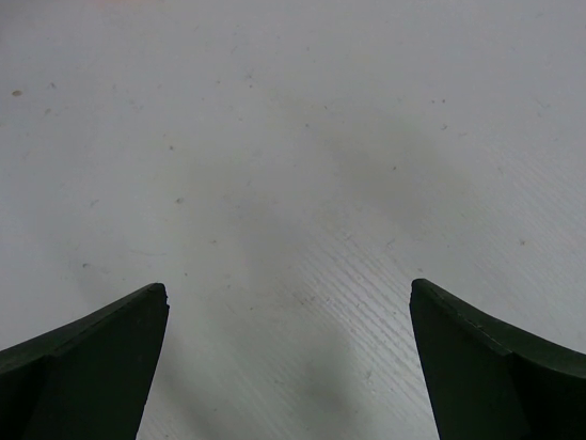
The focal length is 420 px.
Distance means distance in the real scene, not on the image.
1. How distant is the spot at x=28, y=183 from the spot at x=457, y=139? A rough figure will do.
Around 260 mm
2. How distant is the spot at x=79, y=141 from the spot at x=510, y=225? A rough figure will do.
Around 264 mm
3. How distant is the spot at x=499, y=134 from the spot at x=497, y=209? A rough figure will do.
Around 51 mm
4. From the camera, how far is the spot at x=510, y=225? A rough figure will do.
Around 245 mm
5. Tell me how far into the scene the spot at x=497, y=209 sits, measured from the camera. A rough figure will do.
Around 248 mm
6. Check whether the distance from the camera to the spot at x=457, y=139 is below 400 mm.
Yes
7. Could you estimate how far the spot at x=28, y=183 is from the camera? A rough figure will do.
Around 251 mm
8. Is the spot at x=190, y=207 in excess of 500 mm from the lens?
No
